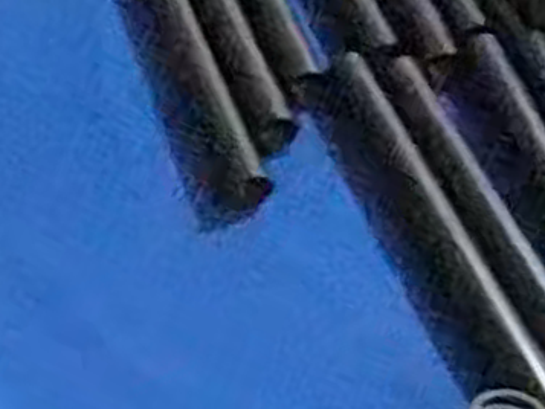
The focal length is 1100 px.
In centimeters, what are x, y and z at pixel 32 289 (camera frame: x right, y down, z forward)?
(-11.3, 4.0, 52.2)

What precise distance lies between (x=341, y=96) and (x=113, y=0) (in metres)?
0.148

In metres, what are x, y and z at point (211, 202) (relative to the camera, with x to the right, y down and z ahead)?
(-0.030, -0.001, 0.546)

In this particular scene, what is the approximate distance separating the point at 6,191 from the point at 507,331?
25.1 cm

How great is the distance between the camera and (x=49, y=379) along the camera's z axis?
497 mm

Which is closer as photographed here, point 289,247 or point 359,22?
point 289,247

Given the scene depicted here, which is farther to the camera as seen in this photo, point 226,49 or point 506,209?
point 226,49

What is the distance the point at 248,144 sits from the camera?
1.845 ft

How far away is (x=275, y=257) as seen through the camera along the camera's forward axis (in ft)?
1.735

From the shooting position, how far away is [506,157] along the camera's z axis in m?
0.552

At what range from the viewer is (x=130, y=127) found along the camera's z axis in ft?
1.869

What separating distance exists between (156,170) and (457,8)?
0.192 metres

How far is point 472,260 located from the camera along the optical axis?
0.512 meters

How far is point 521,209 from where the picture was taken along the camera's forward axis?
537mm

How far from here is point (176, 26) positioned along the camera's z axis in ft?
1.993

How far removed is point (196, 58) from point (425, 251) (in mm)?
168

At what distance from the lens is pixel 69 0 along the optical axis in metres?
0.626

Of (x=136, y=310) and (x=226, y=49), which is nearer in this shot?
(x=136, y=310)

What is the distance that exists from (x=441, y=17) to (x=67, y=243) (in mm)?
238

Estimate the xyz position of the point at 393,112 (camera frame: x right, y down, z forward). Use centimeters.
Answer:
(6.2, -4.8, 56.8)

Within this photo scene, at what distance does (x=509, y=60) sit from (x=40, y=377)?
29.0 centimetres
